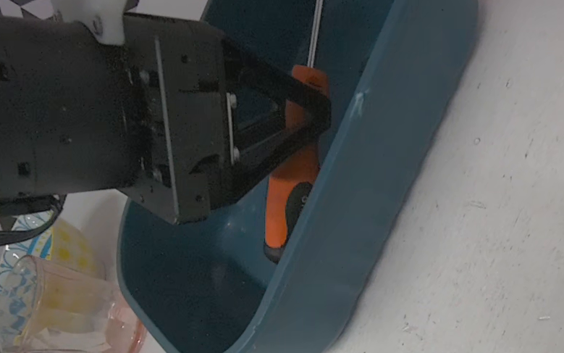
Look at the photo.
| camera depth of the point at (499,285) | 19.6 cm |
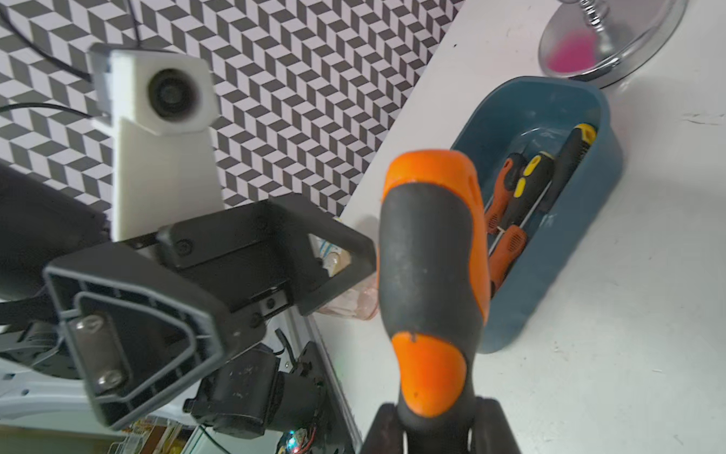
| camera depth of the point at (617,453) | 21.4 cm |
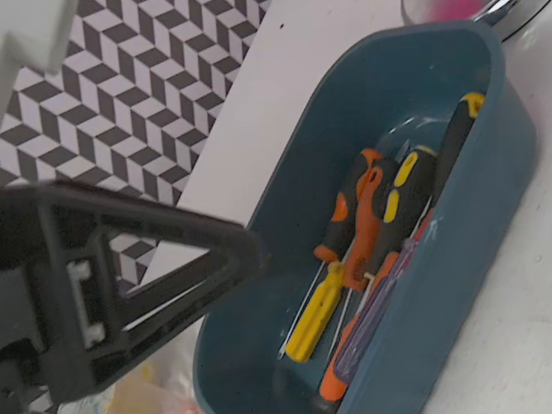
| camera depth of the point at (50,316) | 19.3 cm |
